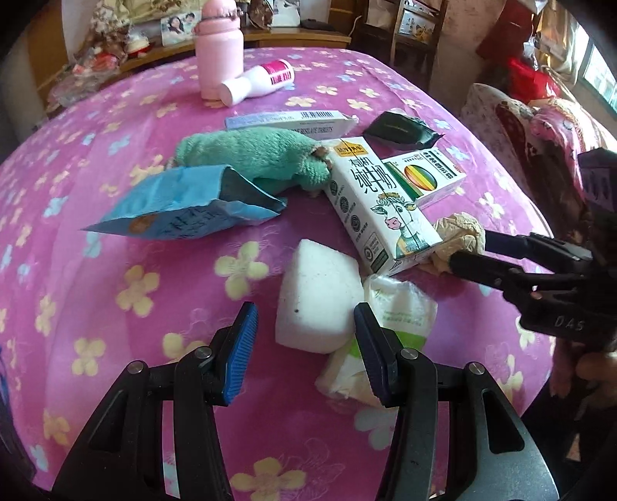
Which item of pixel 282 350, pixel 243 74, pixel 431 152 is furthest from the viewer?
pixel 243 74

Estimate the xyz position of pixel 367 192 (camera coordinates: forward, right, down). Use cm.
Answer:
(15.3, 4.2, -4.0)

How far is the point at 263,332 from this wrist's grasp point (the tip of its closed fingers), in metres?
0.031

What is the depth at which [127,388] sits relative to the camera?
5.2 cm

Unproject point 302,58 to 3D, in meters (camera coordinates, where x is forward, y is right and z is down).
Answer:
(0.429, -0.007, -0.465)

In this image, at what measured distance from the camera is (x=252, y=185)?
3.76 inches

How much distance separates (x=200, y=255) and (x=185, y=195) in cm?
9.7

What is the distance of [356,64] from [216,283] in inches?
23.54

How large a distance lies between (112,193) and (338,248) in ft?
0.760

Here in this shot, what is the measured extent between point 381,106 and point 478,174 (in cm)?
18.1

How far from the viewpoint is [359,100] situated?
0.314 metres

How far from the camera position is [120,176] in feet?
0.632

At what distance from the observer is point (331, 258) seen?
134 millimetres

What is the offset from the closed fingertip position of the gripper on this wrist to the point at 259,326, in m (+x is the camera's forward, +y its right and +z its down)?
(0.010, -0.028, 0.011)

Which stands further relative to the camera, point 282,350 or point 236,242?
point 236,242

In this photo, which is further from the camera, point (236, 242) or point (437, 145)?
point (437, 145)

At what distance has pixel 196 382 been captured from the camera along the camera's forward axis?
0.201 ft

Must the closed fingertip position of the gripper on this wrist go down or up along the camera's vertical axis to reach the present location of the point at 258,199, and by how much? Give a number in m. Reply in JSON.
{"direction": "up", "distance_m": 0.061}

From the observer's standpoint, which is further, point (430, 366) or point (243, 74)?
point (243, 74)

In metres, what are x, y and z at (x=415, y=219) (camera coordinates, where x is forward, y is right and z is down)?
(0.147, 0.074, -0.022)

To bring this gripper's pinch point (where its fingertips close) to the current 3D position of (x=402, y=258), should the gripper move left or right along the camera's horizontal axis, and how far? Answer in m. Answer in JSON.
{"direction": "right", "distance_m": 0.058}

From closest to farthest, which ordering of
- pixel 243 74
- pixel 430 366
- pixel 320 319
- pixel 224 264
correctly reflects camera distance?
pixel 430 366 < pixel 320 319 < pixel 224 264 < pixel 243 74

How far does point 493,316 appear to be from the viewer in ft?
0.514

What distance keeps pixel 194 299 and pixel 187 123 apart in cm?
23.3

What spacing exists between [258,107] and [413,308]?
296 mm

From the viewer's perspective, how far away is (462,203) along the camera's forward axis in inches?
8.63

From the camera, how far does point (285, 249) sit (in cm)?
16.9
